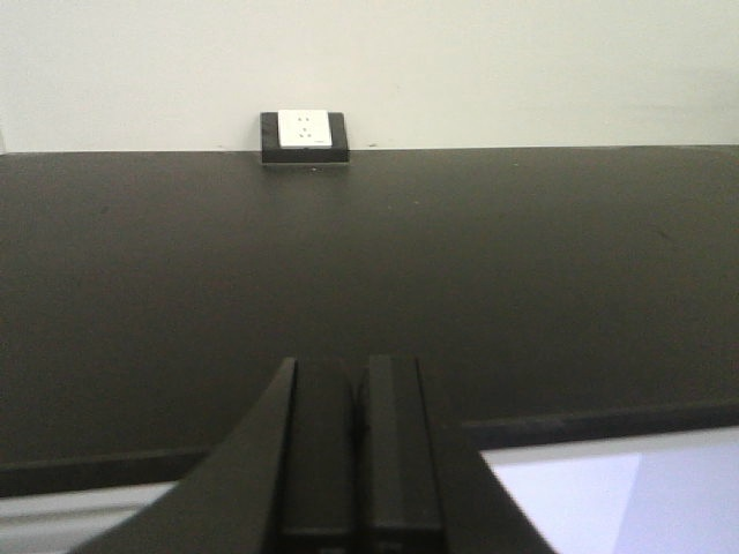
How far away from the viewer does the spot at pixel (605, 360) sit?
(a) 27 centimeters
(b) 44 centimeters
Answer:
b
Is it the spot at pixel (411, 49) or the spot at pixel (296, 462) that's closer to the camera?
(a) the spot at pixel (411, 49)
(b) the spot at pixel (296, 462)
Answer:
b
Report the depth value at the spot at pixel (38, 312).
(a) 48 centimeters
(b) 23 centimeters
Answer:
a
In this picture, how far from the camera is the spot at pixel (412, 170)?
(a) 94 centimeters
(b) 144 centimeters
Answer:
a
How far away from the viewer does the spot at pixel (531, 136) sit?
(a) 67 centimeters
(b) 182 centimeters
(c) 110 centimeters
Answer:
c
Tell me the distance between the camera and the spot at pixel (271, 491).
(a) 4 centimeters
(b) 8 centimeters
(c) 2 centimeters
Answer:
b
